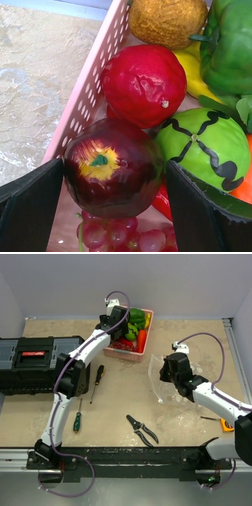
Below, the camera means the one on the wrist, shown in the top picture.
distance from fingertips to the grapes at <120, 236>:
7.2 centimeters.
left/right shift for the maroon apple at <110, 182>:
0.1 centimeters to the left.
